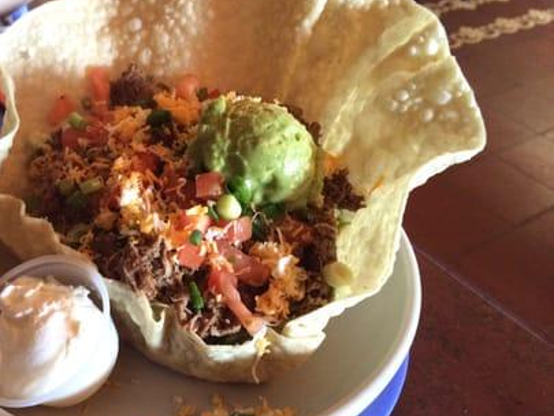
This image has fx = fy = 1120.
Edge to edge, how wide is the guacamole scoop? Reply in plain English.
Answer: My estimate is 6.0 centimeters.
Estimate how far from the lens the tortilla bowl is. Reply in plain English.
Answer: Roughly 61.6 centimeters.
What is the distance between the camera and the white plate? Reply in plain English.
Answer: 49.2 centimeters, roughly.
